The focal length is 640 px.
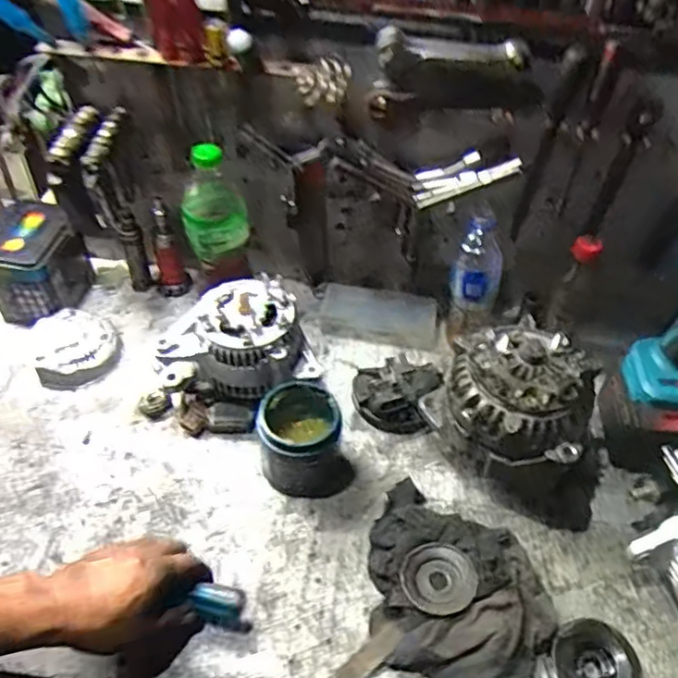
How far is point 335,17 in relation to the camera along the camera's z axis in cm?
70.2

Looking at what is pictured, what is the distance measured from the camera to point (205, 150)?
0.721 m

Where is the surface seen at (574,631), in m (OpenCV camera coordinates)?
(0.227, 0.281, 0.612)

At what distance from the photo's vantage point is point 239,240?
0.783m

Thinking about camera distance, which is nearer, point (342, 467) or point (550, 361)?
point (550, 361)

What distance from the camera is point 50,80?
3.351 ft

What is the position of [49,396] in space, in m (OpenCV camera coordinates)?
(-0.366, 0.073, 0.806)

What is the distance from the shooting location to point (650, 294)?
2.840ft

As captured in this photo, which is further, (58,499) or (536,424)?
(58,499)

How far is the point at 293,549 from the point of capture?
690mm

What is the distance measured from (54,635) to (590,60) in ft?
2.444

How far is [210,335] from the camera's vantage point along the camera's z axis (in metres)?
0.722

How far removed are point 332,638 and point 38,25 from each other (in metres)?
0.703

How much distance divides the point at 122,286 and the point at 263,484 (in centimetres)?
39.0

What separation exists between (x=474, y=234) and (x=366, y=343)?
0.721 feet

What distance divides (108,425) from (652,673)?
2.125 feet

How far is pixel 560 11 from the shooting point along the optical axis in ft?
2.160

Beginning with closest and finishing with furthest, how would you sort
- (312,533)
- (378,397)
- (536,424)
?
(536,424), (312,533), (378,397)

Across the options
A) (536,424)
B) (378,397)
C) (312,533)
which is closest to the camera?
(536,424)

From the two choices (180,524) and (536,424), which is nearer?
(536,424)

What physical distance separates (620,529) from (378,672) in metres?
0.317

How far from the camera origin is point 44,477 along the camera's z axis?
0.730 m

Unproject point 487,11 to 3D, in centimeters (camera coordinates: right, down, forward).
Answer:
(15.6, -34.4, 66.9)
